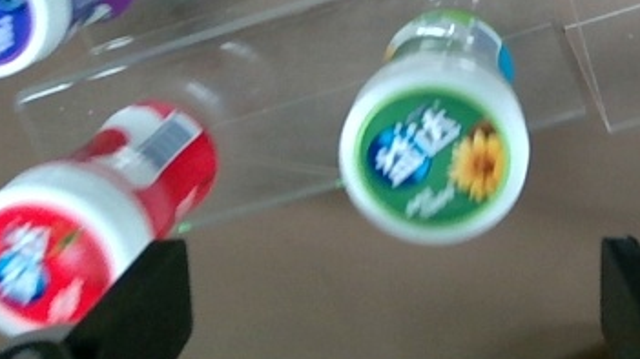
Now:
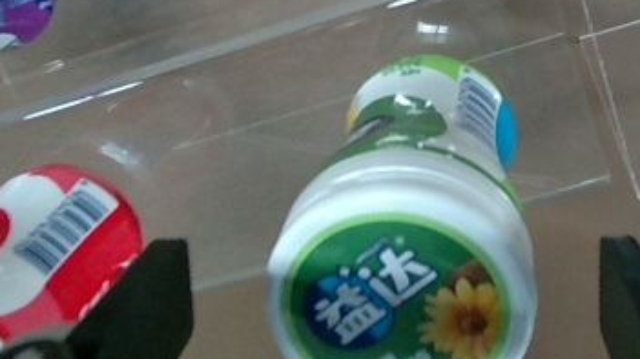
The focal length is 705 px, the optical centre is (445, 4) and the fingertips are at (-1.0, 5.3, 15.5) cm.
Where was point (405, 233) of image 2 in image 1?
[440, 98]
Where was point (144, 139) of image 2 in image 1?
[221, 81]
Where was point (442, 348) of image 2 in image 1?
[463, 185]
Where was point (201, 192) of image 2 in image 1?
[266, 123]
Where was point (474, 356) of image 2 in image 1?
[485, 191]
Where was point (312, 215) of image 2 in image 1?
[373, 92]
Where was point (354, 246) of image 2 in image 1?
[404, 110]
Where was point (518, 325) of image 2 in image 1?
[516, 168]
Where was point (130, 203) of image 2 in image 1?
[210, 131]
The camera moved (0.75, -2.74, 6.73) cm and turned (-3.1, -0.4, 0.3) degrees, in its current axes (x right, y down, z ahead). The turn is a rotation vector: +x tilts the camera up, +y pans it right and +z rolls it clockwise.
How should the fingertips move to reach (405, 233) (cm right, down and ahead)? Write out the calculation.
In image 1: (440, 98)
Lens distortion: small
Corrected for the turn = (440, 98) rotated by (3.1, 0.4, -0.3) degrees = (445, 59)
Shift in y = 59 - 233 = -174 px
Pixels from centre = 59 - 4 = 55 px
Depth = (focal length × move down - pixels from centre × move ahead) / shift = (705 × (-2.74) - 55 × 6.73) / (-174) = (-1931.7 - 370.15) / (-174) = -2301.85 / (-174) = 13.2 cm
Right of the camera = (x - centre x) × depth / focal length = (405 - 445) × 13.2 / 705 = -0.7 cm
Down from the camera = (y - centre y) × depth / focal length = (233 - 4) × 13.2 / 705 = 4.3 cm
From the fingertips = (right, down, depth) - fingertips = (-0.7, 4.3, 13.2) - (-1.0, 5.3, 15.5) = (0.3, -1.0, -2.3) cm
Between the fingers? maybe
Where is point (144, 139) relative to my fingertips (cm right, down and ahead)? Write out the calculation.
In image 1: (221, 81)
Lens distortion: small
Corrected for the turn = (221, 81) rotated by (3.1, 0.4, -0.3) degrees = (228, 44)
Shift in y = 44 - 139 = -95 px
Pixels from centre = 44 - 4 = 40 px
Depth = (focal length × move down - pixels from centre × move ahead) / shift = (705 × (-2.74) - 40 × 6.73) / (-95) = (-1931.7 - 269.2) / (-95) = -2200.9 / (-95) = 23.2 cm
Right of the camera = (x - centre x) × depth / focal length = (144 - 445) × 23.2 / 705 = -9.9 cm
Down from the camera = (y - centre y) × depth / focal length = (139 - 4) × 23.2 / 705 = 4.4 cm
From the fingertips = (right, down, depth) - fingertips = (-9.9, 4.4, 23.2) - (-1.0, 5.3, 15.5) = (-8.9, -0.9, 7.7) cm
Between the fingers? no
